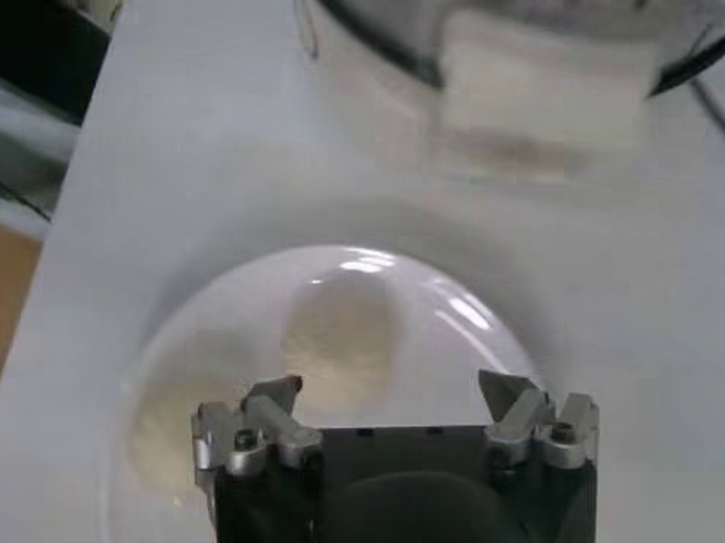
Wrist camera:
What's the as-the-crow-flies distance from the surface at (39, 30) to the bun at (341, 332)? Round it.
76 centimeters.
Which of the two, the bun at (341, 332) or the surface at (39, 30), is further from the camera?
The surface at (39, 30).
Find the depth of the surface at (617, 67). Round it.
19 centimeters.
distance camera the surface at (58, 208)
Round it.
38 centimeters.
